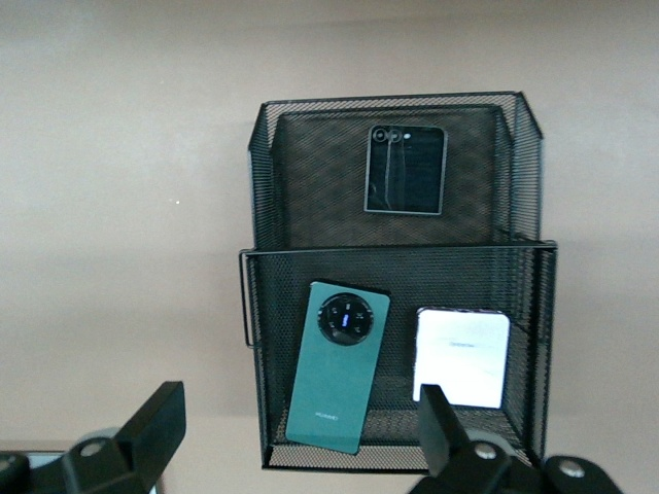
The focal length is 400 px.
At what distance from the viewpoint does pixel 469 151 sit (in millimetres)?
444

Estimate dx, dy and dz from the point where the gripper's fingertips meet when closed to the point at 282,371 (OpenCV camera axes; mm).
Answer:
(-42, 72, 265)

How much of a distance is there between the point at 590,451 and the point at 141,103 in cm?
68.6

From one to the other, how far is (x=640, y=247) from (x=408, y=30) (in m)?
0.356

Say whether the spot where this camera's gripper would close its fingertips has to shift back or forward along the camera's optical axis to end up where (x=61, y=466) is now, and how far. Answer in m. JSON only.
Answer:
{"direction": "back", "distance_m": 0.060}

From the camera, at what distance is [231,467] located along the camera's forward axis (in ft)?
1.733

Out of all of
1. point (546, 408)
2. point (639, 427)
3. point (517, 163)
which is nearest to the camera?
point (546, 408)

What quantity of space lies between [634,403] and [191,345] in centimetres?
54.7

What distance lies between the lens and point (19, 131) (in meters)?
0.479

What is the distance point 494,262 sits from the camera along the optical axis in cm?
45.9

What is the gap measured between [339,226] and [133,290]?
10.72 inches

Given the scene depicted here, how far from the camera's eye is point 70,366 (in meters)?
0.522

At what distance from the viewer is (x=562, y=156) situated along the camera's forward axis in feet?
1.435

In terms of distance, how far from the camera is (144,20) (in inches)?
17.62

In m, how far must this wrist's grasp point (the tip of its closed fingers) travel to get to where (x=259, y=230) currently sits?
0.215

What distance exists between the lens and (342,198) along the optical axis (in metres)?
0.462

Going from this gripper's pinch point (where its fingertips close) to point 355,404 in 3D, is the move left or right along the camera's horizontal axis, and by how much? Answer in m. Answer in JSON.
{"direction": "right", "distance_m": 0.032}

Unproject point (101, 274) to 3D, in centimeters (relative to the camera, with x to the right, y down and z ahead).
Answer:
(-29.1, 3.2, 49.9)

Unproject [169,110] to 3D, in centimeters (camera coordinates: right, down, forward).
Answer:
(-18.9, -16.1, 46.1)

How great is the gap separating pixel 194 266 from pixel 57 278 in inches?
7.23

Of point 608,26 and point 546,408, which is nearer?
point 546,408

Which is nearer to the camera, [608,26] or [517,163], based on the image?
[517,163]

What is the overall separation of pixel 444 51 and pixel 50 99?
1.508 feet

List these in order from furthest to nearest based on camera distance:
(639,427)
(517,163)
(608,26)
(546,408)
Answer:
(639,427), (608,26), (517,163), (546,408)

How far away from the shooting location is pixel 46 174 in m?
0.484

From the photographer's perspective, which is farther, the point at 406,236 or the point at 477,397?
the point at 406,236

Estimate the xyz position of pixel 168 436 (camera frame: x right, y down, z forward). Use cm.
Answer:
(-5.6, 6.4, 13.4)
